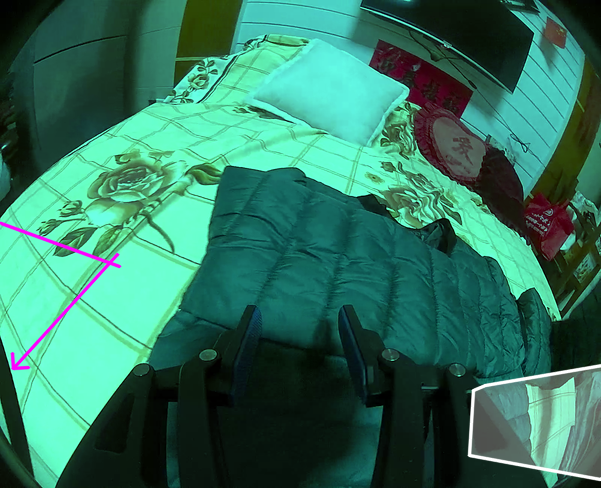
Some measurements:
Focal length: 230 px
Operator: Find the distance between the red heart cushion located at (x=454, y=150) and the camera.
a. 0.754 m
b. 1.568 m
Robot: a.
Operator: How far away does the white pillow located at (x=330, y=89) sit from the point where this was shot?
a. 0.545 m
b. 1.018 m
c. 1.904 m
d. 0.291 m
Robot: a.
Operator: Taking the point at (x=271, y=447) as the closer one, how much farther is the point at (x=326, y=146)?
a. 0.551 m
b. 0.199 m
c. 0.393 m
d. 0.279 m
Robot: c.
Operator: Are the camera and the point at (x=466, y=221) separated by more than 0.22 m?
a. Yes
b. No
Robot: a.
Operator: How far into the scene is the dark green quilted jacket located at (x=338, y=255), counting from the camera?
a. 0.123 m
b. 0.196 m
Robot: b.
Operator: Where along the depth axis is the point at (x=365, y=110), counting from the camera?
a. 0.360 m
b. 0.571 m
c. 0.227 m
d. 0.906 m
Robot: b.
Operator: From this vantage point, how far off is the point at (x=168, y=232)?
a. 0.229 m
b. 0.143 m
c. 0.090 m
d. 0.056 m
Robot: a.
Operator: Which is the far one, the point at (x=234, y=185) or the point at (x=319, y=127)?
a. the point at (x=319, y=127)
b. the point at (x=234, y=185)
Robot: a.
